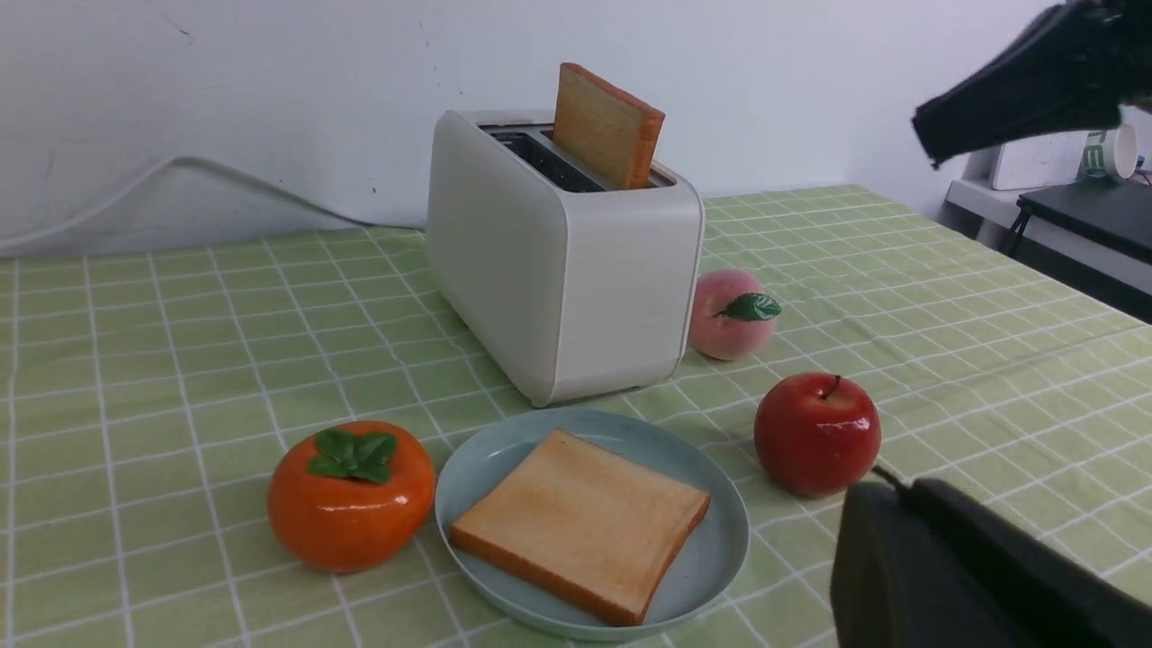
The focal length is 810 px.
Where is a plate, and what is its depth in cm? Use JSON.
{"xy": [709, 561], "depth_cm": 47.4}
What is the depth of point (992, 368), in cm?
74.7
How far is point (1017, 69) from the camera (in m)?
0.340
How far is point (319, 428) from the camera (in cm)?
52.7
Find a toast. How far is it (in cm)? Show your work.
Pixel: (581, 525)
Endpoints: (503, 480), (670, 565)
Size in pixels = √((670 − 503)² + (565 − 480)²) = 187 px
Real size ≈ 10.8 cm
Distance = focal length × real size / size in pixels = 810 × 10.8 / 187 = 46.8 cm
